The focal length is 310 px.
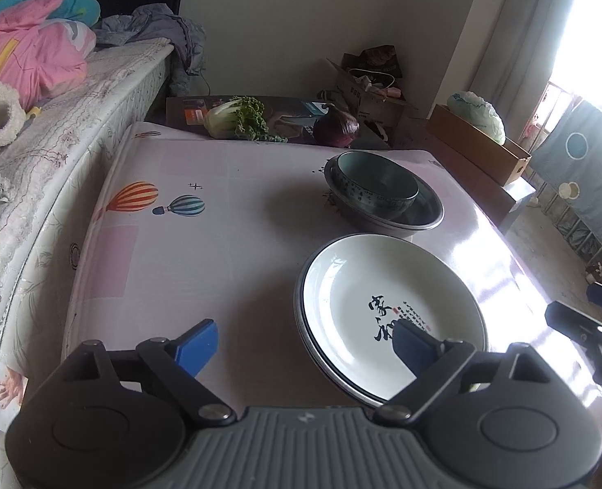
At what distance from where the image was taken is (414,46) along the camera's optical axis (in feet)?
4.69

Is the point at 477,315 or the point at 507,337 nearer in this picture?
the point at 477,315

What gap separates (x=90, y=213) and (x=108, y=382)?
0.56 m

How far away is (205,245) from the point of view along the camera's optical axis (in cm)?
31.6

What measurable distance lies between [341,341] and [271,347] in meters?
0.06

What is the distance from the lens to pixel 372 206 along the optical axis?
0.36m

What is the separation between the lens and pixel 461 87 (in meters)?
1.35

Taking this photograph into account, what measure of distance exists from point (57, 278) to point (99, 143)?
31.7 centimetres

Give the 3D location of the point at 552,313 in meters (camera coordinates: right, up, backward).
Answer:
(0.176, -0.047, -0.155)

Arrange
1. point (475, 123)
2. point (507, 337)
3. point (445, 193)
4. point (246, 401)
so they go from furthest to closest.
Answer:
1. point (475, 123)
2. point (445, 193)
3. point (507, 337)
4. point (246, 401)

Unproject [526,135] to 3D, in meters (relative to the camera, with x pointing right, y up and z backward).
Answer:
(2.012, 0.993, -2.051)

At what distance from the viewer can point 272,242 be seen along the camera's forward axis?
0.34m

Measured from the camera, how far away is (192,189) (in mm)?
379

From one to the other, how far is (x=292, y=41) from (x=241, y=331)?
1.84m

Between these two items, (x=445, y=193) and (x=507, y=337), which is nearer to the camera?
(x=507, y=337)

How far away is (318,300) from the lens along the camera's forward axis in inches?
10.65

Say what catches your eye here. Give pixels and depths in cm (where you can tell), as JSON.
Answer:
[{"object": "green bowl", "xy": [378, 186]}, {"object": "metal bowl", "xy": [429, 218], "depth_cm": 37.8}, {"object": "pink desk", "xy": [220, 227], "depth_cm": 34.2}]

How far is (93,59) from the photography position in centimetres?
70.1
